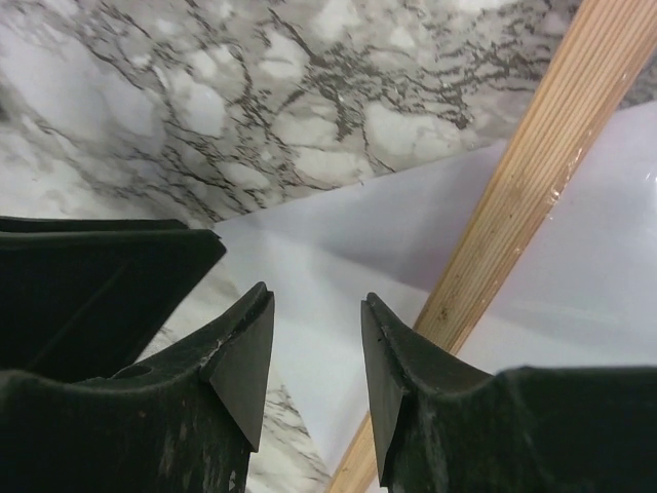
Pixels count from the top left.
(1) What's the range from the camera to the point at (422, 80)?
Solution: 12.5 centimetres.
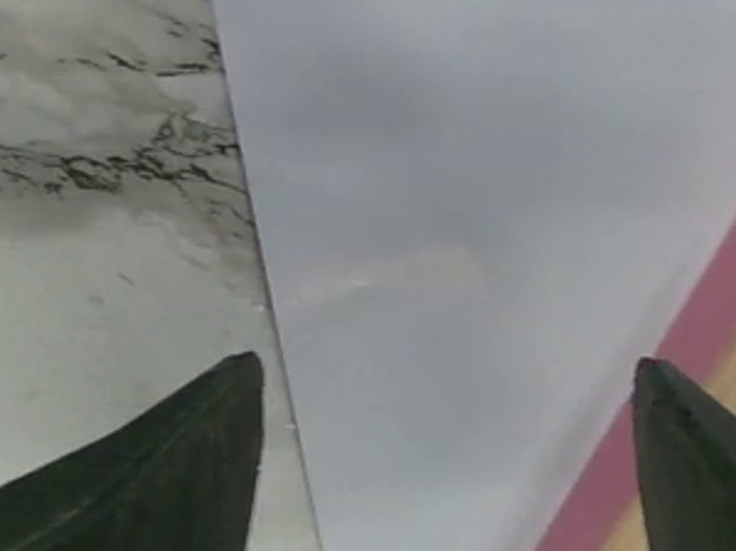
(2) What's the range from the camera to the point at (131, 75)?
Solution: 17.5 centimetres.
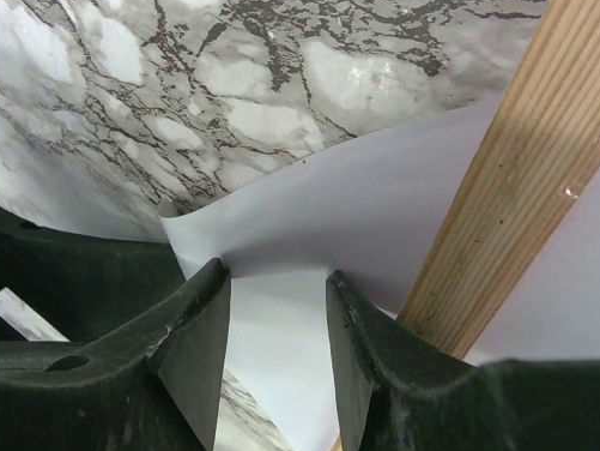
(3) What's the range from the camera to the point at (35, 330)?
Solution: 40.0 centimetres.
